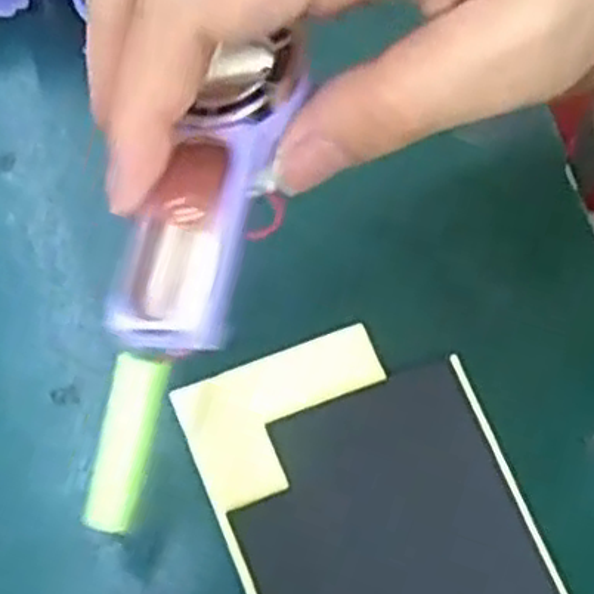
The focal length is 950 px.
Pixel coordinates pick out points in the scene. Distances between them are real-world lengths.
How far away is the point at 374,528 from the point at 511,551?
4.9cm

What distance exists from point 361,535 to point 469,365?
0.08m

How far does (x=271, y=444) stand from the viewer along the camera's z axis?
0.34 m

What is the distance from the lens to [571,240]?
38.7 cm

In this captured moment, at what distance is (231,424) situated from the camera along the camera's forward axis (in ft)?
1.14

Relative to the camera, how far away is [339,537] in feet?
1.10

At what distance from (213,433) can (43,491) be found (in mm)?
67

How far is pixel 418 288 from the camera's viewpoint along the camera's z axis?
0.38 metres

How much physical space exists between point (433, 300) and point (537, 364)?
4.6 centimetres

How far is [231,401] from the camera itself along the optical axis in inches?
13.78

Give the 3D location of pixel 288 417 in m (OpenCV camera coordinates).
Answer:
(-0.003, 0.045, 0.349)

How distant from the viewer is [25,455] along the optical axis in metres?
0.34

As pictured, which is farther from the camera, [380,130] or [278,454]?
[278,454]

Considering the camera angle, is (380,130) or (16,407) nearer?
(380,130)

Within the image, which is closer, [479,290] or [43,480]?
[43,480]

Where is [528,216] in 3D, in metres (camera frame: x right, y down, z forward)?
(0.090, -0.030, 0.387)

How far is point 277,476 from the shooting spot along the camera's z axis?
341 mm

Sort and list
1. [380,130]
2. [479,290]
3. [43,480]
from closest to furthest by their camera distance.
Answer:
[380,130]
[43,480]
[479,290]

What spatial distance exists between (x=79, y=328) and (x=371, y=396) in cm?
11.4

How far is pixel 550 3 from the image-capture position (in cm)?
20.6

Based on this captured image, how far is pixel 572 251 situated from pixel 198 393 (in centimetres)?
15.7

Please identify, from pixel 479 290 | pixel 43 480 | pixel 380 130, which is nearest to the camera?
pixel 380 130

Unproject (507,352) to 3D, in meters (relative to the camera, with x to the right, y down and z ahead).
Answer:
(0.081, 0.022, 0.373)
